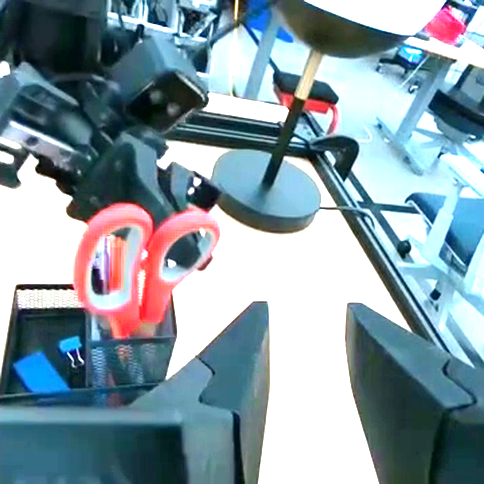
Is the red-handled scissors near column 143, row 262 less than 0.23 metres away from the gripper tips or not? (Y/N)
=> Y
